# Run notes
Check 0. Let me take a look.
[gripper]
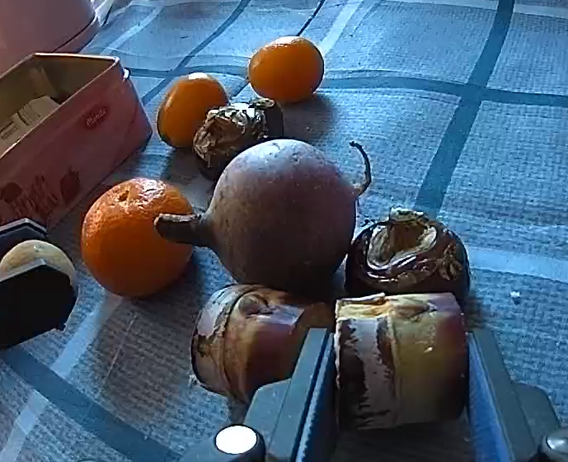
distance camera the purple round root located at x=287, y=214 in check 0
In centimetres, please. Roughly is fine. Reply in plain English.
It's about 15 cm away.
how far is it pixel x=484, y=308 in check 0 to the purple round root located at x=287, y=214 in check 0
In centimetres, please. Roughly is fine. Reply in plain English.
Somewhere around 7 cm.
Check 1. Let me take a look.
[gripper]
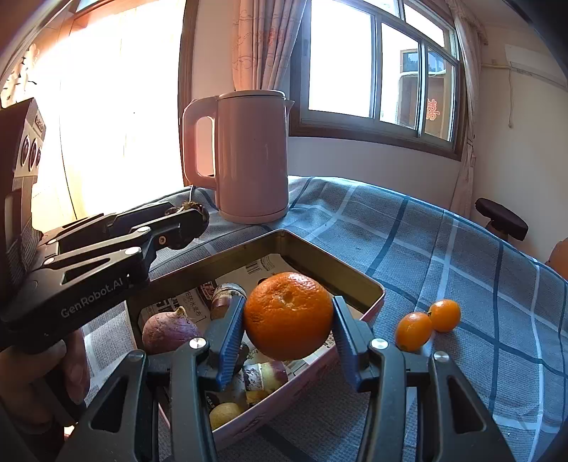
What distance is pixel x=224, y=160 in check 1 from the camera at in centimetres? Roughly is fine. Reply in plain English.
That's 34 cm.
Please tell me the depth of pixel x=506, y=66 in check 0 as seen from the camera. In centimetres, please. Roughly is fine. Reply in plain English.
Somewhere near 24 cm.
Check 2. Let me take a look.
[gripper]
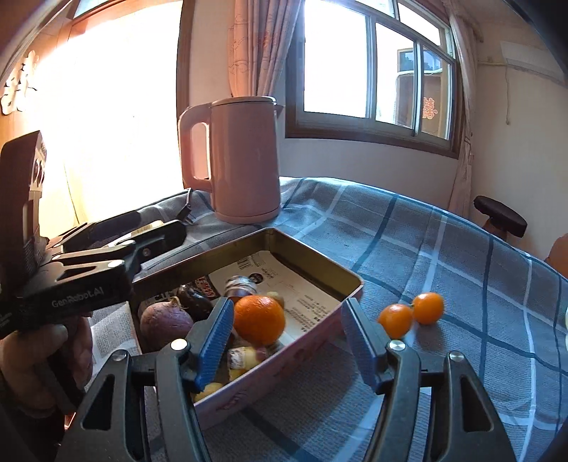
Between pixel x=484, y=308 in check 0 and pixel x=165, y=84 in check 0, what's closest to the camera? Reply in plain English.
I'd say pixel x=484, y=308 in check 0.
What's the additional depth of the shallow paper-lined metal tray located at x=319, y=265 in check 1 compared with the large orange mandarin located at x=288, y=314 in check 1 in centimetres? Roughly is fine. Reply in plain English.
by 15 cm
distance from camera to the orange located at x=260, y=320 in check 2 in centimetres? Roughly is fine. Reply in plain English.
Roughly 17 cm from the viewpoint.
